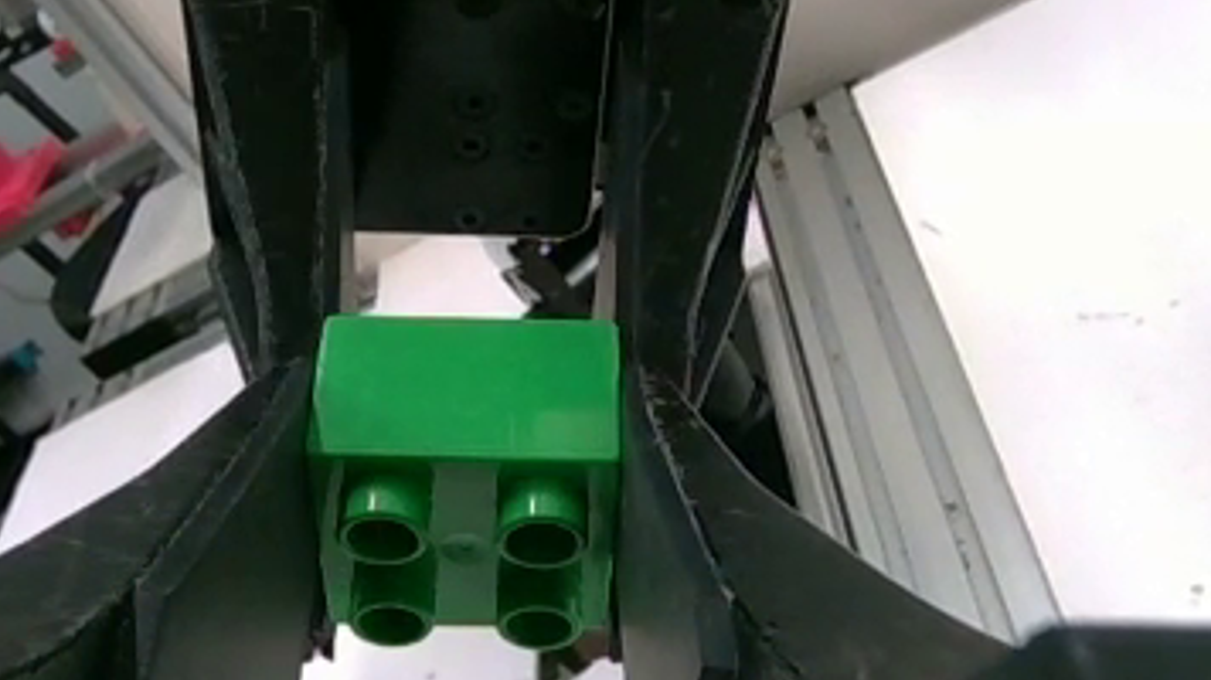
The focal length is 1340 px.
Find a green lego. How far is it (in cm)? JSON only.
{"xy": [464, 436], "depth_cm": 13.2}
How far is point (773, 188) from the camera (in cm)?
77.6
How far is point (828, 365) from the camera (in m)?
0.638
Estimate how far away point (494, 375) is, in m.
0.138
